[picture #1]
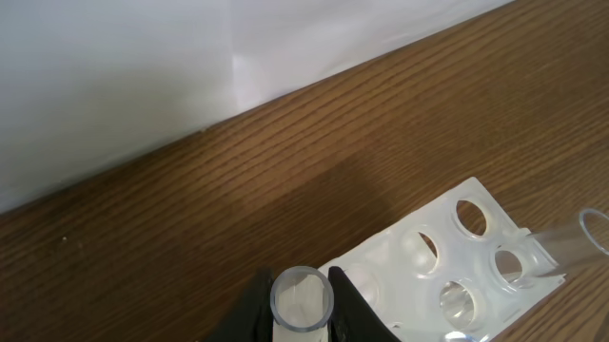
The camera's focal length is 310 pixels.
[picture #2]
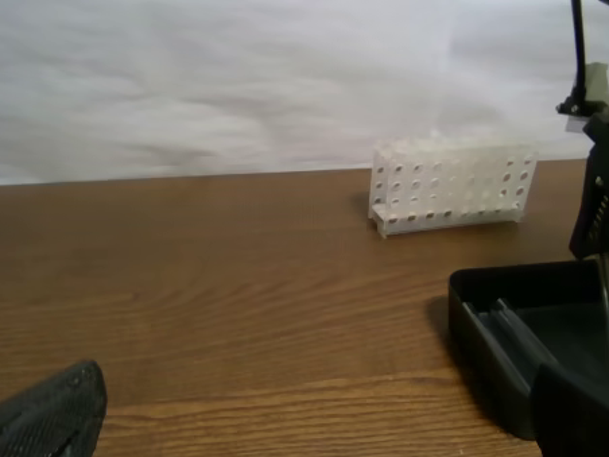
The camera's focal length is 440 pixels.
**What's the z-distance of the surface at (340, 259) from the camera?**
about 44.2 centimeters

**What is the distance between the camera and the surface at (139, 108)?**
about 55.4 centimeters

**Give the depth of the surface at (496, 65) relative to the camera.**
about 59.7 centimeters

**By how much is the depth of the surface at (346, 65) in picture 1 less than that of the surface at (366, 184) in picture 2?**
31.5 centimeters

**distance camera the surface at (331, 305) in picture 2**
about 38.0 centimeters

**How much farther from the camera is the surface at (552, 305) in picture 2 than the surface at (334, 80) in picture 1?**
9.7 centimeters

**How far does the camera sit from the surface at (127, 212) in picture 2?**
about 51.8 centimeters

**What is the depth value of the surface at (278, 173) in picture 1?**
about 23.1 centimeters

